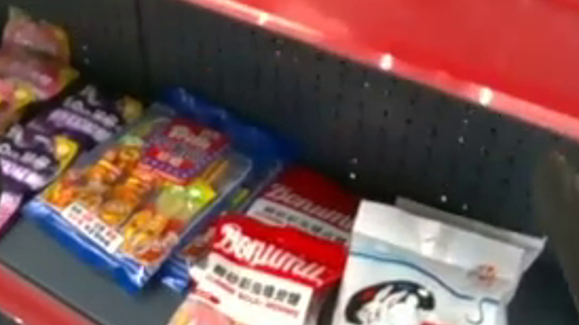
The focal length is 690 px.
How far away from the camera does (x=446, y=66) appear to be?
242 mm

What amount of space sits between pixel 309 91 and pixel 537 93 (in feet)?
1.591

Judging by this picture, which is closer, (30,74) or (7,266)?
(7,266)

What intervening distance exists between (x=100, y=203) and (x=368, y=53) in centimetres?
47.0

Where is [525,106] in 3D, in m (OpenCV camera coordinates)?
(0.075, -0.018, 0.237)

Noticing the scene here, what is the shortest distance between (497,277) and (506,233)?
8.1 centimetres

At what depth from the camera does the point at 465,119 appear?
2.088ft

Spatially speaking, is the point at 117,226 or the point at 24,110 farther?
the point at 24,110

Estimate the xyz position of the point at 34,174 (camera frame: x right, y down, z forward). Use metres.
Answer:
(-0.270, 0.013, 0.722)

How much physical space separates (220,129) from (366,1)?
51.5 centimetres

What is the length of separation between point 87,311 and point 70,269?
0.168 feet

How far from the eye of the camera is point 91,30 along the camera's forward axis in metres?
0.841

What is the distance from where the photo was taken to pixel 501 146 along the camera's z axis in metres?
0.635

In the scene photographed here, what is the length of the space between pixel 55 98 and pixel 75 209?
0.763 ft

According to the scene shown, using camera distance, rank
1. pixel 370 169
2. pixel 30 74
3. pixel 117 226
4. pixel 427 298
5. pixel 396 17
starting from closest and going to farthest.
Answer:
pixel 396 17
pixel 427 298
pixel 117 226
pixel 370 169
pixel 30 74

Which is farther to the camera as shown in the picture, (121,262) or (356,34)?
(121,262)

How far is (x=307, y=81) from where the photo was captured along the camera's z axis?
70.6 cm

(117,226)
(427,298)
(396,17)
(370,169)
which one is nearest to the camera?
(396,17)

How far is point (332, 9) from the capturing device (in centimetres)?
25.7

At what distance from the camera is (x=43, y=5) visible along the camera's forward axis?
0.863m

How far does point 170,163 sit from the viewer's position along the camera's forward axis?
2.328 ft

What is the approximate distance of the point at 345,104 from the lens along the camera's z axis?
697mm

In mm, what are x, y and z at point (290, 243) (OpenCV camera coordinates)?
(1, 73, 623)
